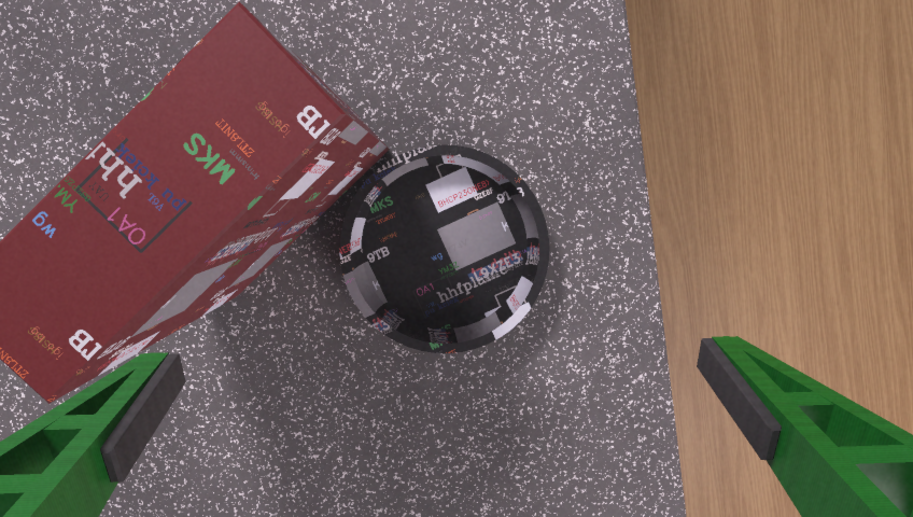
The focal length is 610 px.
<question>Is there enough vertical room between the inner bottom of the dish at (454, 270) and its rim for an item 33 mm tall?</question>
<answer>No</answer>
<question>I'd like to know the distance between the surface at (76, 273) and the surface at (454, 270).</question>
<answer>~186 mm</answer>
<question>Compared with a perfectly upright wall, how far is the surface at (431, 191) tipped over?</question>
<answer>~90 deg</answer>
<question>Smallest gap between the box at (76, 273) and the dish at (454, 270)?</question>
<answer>~5 mm</answer>
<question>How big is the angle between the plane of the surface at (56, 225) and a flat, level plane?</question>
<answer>~0 deg</answer>
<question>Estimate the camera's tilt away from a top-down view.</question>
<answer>~7 deg</answer>
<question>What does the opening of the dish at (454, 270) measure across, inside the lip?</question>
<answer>~92 mm</answer>
